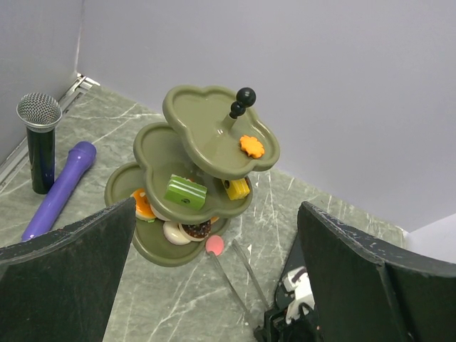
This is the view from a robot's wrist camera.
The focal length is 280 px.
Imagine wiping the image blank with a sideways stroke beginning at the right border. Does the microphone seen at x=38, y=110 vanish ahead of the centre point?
No.
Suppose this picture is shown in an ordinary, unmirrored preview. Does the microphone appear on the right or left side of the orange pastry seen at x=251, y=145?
Left.
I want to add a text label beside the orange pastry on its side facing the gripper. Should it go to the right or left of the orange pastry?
Left.
